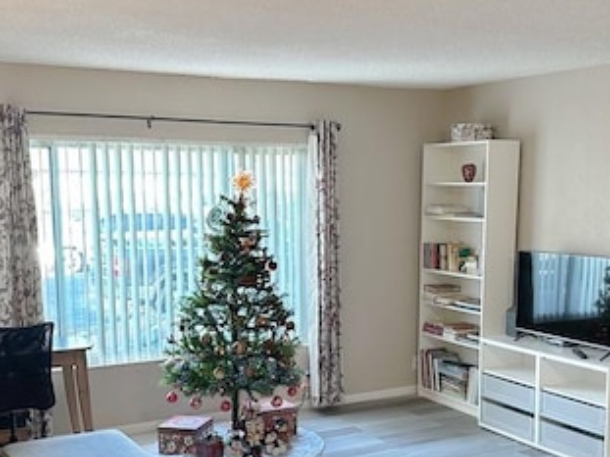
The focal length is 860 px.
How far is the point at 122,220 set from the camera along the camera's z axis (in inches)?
229

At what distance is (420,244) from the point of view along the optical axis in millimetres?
6792

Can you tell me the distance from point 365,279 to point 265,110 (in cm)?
149

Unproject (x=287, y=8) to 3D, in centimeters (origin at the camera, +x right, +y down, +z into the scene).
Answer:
(-7, -89, 360)

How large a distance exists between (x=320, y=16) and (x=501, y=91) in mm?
2811

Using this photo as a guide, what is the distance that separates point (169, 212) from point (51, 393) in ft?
5.30

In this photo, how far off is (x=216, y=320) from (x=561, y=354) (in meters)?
2.16

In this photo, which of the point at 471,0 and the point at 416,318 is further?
the point at 416,318

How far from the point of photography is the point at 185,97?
5.94 meters

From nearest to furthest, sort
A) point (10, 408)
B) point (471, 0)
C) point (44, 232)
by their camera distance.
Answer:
point (471, 0), point (10, 408), point (44, 232)

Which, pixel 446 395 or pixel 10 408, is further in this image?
pixel 446 395

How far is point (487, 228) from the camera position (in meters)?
5.98

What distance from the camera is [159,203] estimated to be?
5.91 m

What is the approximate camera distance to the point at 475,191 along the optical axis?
21.1 ft

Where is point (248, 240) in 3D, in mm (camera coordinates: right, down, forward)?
(-350, 80, 5365)

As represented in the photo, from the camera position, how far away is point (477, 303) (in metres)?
6.27

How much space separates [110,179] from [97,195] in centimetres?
14

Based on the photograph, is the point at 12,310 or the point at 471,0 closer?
the point at 471,0

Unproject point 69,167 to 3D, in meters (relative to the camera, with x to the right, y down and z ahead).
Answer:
(-1.51, -0.38, 5.66)

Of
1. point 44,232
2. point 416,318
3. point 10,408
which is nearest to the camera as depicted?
point 10,408

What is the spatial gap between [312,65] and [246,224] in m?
1.05

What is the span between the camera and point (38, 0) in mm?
3557

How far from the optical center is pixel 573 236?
557cm
